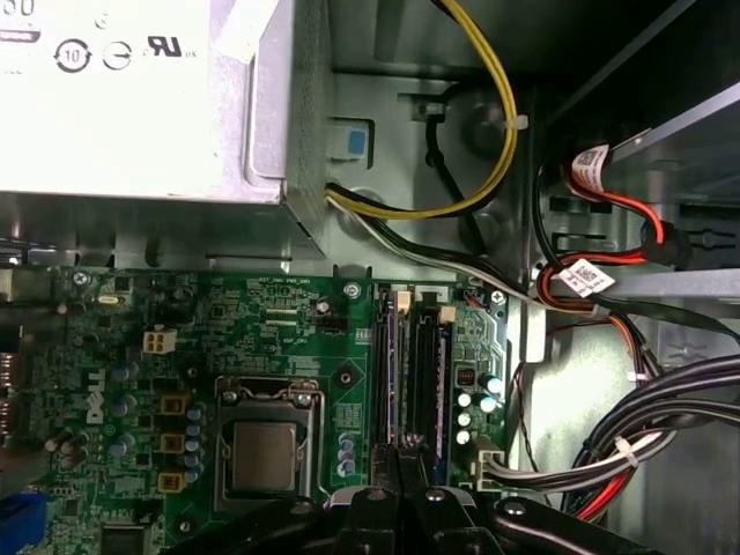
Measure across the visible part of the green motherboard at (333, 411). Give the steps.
True span ≈ 23.5 cm
Endpoints: (28, 411), (503, 411)
Span in the image = 503 - 28 = 475 px
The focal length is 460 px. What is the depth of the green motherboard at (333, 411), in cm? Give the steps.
Distance from the camera = focal length × true span / span in the image = 460 × 23.5 / 475 = 22.8 cm
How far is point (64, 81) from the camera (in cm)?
8.5
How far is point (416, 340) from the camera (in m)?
0.22
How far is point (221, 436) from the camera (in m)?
0.22
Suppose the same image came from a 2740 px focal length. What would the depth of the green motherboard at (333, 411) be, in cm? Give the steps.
Distance from the camera = focal length × true span / span in the image = 2740 × 23.5 / 475 = 135.6 cm
